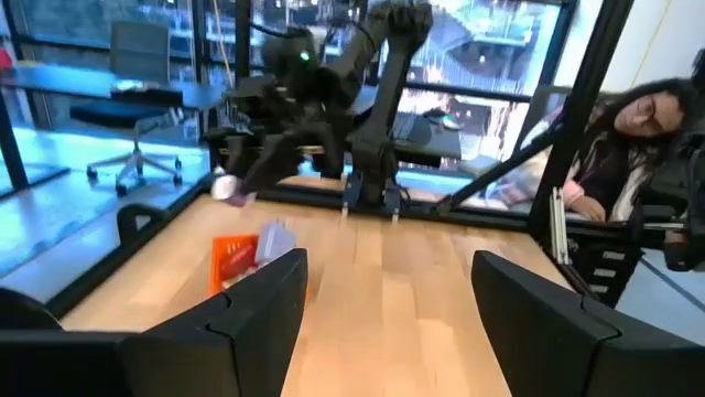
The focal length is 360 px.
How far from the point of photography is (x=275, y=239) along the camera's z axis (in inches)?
19.08

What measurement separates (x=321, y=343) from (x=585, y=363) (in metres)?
0.41

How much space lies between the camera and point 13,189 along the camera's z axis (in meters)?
2.31

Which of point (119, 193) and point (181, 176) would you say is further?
point (181, 176)

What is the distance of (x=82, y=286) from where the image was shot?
45.0 centimetres

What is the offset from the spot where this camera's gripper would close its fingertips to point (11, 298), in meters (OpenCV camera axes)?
(-0.237, 0.044, 0.123)

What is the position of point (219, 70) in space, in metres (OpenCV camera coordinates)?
(-1.232, -1.195, 3.213)

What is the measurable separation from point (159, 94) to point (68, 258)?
93.7 centimetres

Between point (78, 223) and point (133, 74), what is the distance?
136.9cm

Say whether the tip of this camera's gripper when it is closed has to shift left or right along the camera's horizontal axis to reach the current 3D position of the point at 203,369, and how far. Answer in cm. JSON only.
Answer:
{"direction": "left", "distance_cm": 3.1}

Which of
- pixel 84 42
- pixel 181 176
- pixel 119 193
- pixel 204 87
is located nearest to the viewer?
pixel 204 87

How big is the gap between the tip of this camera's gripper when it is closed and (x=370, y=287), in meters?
0.45

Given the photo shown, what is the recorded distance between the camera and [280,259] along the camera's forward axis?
97mm

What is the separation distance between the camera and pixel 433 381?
404 mm

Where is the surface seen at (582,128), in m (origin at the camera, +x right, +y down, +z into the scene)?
(0.432, -0.140, 0.675)

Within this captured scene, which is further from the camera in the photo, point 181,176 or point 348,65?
point 181,176

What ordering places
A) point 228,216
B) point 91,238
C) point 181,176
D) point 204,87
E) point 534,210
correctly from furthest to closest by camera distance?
1. point 181,176
2. point 204,87
3. point 91,238
4. point 534,210
5. point 228,216

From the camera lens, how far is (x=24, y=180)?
93.54 inches

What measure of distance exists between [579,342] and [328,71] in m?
0.47

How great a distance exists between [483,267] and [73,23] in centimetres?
409.7

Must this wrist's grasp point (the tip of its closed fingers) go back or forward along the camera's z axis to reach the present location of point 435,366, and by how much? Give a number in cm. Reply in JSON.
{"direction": "forward", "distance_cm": 31.3}

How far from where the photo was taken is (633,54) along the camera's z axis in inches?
94.67

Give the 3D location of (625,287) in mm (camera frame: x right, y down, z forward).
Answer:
(616, 195, 807)

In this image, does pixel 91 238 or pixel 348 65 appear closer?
pixel 348 65

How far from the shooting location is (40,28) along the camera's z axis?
3006mm

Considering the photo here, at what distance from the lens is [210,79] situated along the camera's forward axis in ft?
10.65

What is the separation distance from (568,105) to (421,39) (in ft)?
1.02
